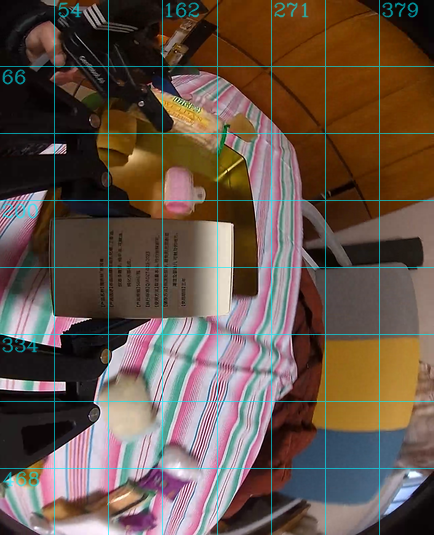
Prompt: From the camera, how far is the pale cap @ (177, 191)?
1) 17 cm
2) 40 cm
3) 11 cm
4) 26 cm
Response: 4

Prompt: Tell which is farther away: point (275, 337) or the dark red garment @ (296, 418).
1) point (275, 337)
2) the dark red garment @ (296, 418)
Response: 2

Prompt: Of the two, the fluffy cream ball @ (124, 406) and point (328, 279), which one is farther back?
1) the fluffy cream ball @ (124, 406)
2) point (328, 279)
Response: 2

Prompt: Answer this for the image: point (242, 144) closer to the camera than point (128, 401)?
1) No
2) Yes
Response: 1

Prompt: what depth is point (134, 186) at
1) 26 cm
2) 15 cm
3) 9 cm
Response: 1

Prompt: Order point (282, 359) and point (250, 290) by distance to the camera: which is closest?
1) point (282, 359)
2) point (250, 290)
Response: 2

